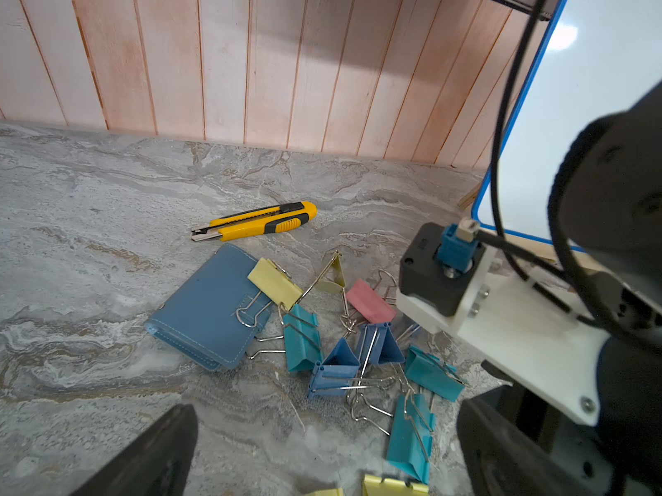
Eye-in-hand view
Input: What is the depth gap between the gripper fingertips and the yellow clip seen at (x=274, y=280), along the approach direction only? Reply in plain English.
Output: 16.0 centimetres forward.
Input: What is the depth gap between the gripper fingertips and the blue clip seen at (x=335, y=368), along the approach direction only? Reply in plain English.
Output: 8.3 centimetres forward.
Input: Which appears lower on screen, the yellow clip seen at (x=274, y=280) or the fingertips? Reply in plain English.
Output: The fingertips are lower in the photo.
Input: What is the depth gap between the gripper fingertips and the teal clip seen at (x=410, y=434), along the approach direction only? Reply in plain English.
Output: 7.0 centimetres forward.
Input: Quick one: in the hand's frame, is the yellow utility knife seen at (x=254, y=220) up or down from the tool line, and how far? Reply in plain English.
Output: You'd move 2.5 centimetres down.
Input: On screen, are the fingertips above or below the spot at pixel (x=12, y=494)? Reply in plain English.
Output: The fingertips appear above the spot at pixel (x=12, y=494) in the photo.
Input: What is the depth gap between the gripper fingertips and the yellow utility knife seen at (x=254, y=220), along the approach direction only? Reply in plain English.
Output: 24.1 centimetres forward.
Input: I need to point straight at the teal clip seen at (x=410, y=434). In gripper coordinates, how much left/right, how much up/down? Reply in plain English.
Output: Aligning the claw with the teal clip seen at (x=410, y=434) in the gripper frame takes 6.4 centimetres right and 12.6 centimetres down.
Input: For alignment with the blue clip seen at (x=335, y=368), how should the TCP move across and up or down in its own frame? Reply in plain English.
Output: It's 0.6 centimetres right and 7.4 centimetres down in the gripper's frame.
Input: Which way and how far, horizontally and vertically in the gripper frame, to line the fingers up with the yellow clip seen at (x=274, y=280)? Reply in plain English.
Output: It's 4.9 centimetres left and 5.1 centimetres down.
